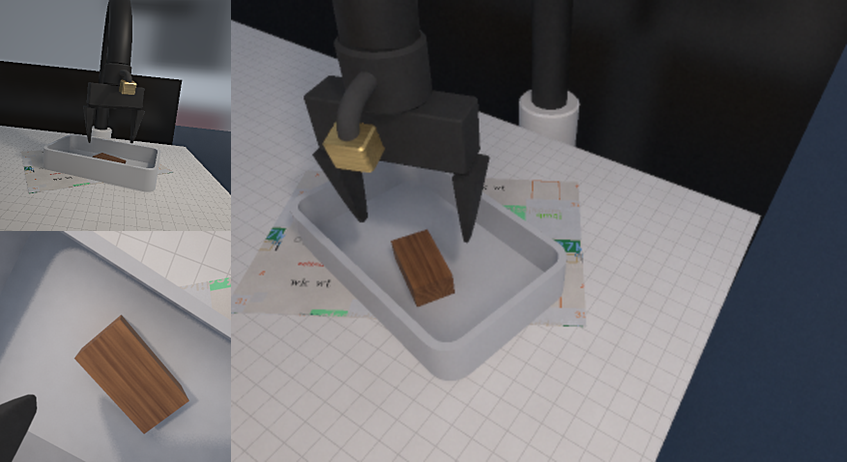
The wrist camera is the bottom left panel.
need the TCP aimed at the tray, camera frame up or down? Direction: up.
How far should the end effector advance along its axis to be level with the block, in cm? 3.9 centimetres or so.
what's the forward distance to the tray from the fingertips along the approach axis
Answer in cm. Roughly 6.7 centimetres ahead of the tips.
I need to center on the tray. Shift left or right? Left!
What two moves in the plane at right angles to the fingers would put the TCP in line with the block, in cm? Roughly 0.1 centimetres to the left and 0.2 centimetres up.
